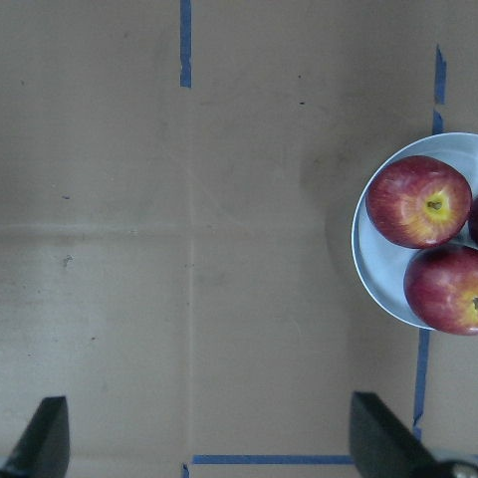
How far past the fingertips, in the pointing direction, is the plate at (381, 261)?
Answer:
11.1 in
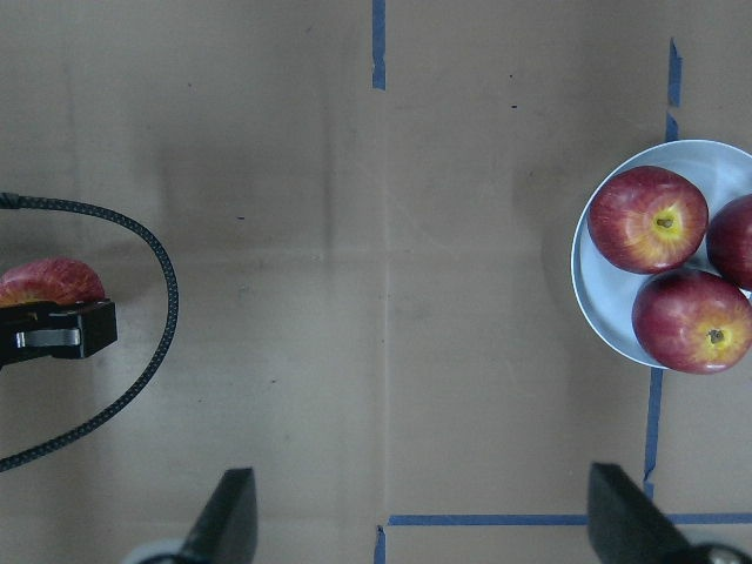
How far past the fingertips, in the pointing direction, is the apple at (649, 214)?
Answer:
8.9 in
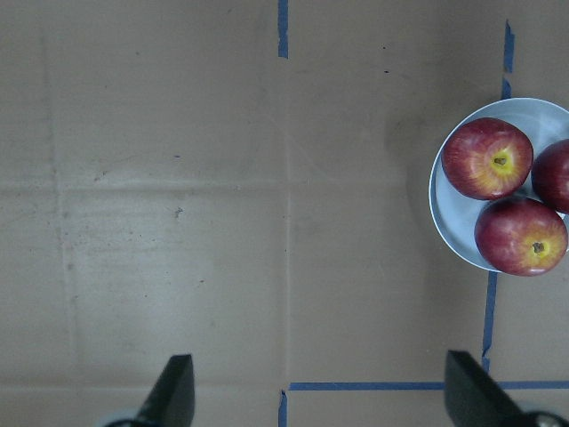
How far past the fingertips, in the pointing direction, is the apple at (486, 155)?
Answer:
8.8 in
